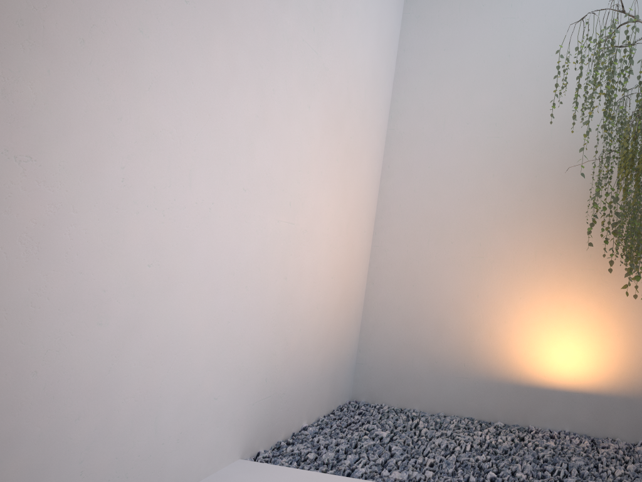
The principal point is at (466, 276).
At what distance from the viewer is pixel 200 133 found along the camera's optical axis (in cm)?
189

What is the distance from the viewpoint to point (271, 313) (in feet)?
8.42

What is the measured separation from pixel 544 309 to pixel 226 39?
2.56 meters

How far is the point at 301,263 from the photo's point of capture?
283cm

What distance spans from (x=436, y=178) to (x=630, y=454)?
2326mm

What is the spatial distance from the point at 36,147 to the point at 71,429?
0.79m

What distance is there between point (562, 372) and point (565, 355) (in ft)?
0.40

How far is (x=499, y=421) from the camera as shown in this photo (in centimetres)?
373

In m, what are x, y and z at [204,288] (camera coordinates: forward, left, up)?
(2.03, 1.02, -0.04)

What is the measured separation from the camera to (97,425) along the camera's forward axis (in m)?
1.60

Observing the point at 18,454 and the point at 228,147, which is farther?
the point at 228,147

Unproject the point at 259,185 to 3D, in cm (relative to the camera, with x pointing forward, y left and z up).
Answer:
(232, 93, 40)

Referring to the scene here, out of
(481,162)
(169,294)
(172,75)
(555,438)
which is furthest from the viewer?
(481,162)

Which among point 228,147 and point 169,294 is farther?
point 228,147

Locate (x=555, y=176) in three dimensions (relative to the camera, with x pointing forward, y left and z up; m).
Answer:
(3.77, -0.60, 0.71)

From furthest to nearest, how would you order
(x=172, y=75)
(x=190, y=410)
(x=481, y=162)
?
(x=481, y=162), (x=190, y=410), (x=172, y=75)

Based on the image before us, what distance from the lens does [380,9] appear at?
3489mm

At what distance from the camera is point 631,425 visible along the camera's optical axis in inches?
144

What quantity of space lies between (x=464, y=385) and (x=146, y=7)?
2898 millimetres

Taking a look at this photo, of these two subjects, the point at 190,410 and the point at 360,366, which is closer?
the point at 190,410

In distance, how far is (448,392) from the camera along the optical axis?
3.82 m

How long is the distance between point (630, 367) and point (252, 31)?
3.01 meters

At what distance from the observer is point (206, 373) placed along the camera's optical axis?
83.2 inches
